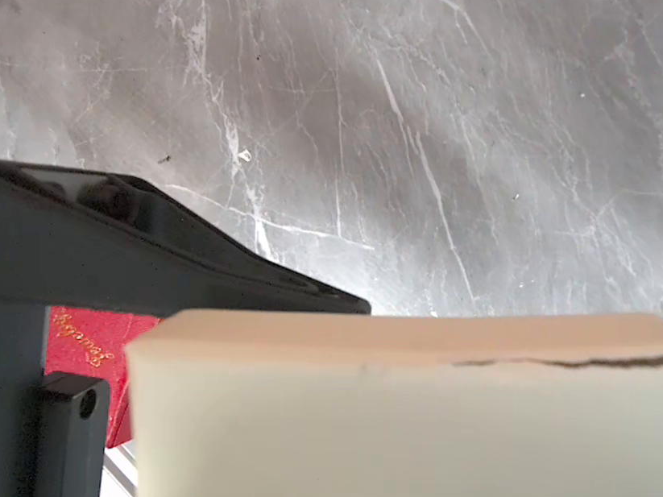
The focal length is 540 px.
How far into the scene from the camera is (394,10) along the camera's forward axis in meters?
0.276

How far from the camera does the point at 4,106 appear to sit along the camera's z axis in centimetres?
40.0

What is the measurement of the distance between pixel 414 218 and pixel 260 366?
8.18 inches

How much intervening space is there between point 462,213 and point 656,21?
4.63 inches

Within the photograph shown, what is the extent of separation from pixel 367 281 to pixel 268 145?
9.0 centimetres

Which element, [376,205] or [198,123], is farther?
[198,123]

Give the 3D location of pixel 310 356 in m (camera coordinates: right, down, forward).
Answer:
(-0.002, 0.014, 0.079)

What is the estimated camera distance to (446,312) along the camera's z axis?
27.2 cm

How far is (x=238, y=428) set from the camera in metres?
0.080

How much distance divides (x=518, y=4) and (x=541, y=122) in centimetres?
5.3

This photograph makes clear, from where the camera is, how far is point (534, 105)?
0.248 m

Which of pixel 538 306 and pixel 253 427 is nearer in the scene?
pixel 253 427

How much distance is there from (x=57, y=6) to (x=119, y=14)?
0.049 metres

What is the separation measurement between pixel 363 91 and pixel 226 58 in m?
0.086

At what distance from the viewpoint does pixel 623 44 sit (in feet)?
0.751

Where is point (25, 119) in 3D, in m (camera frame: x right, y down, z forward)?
(-0.193, -0.077, 0.392)

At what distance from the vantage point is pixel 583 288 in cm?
24.1

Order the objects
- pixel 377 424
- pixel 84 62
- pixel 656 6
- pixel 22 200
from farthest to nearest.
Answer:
pixel 84 62, pixel 656 6, pixel 22 200, pixel 377 424

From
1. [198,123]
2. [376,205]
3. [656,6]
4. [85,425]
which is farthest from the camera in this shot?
[198,123]

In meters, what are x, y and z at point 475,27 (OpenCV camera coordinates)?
(0.072, -0.100, 0.258)

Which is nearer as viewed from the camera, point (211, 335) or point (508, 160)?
point (211, 335)

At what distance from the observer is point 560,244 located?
245mm

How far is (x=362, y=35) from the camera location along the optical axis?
0.934ft
